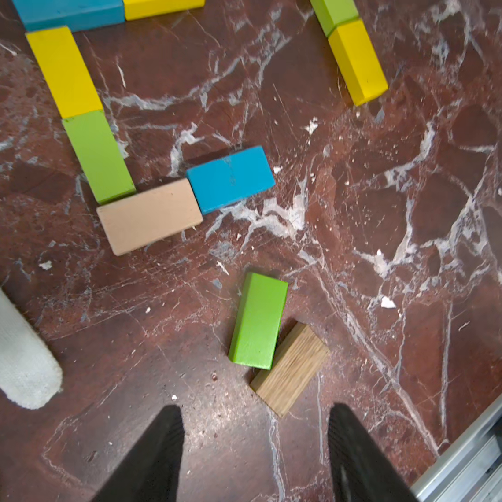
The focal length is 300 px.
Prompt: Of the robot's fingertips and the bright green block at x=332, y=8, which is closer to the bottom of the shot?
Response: the robot's fingertips

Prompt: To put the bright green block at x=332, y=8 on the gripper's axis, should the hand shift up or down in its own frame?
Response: up

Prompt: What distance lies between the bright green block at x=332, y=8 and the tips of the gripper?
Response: ~29.6 cm

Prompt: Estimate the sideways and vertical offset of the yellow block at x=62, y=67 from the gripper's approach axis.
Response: left 11.7 cm; up 10.1 cm

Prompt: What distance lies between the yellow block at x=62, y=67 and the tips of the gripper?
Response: ~21.2 cm

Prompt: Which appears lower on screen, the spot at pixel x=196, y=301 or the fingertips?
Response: the fingertips

